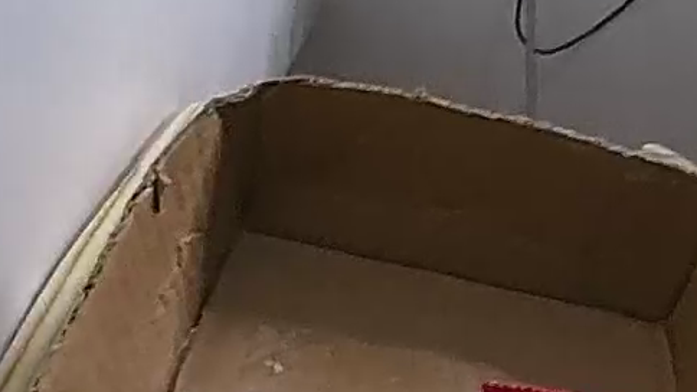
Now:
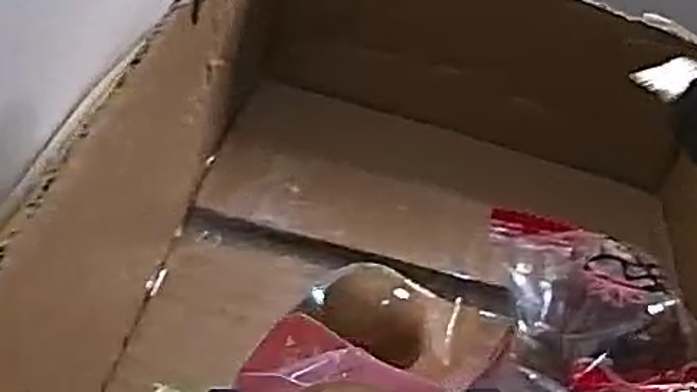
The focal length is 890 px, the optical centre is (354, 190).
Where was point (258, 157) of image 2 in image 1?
[238, 333]
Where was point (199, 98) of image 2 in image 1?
[170, 284]
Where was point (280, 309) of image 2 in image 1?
out of view
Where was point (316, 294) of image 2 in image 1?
out of view
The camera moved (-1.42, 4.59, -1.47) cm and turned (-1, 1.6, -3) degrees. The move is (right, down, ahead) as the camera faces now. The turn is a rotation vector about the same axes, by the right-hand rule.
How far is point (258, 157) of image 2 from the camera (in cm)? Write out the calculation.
Match in image 1: (238, 333)
Lens distortion: small
Corrected for the turn = (238, 333) rotated by (1, -1.6, 3) degrees = (206, 311)
Parallax in y = 311 - 157 = 154 px
Pixels from centre = 311 - 190 = 121 px
Depth = (focal length * move down - pixels from centre * move ahead) / parallax = (890 * 4.59 - 121 * (-1.47)) / 154 = (4085.1 - (-177.87)) / 154 = 4262.97 / 154 = 27.7 cm
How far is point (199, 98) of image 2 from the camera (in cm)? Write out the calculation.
Match in image 1: (170, 284)
Lens distortion: small
Corrected for the turn = (170, 284) rotated by (1, -1.6, 3) degrees = (140, 258)
Parallax in y = 258 - 98 = 160 px
Pixels from centre = 258 - 190 = 68 px
Depth = (focal length * move down - pixels from centre * move ahead) / parallax = (890 * 4.59 - 68 * (-1.47)) / 160 = (4085.1 - (-99.96)) / 160 = 4185.06 / 160 = 26.2 cm
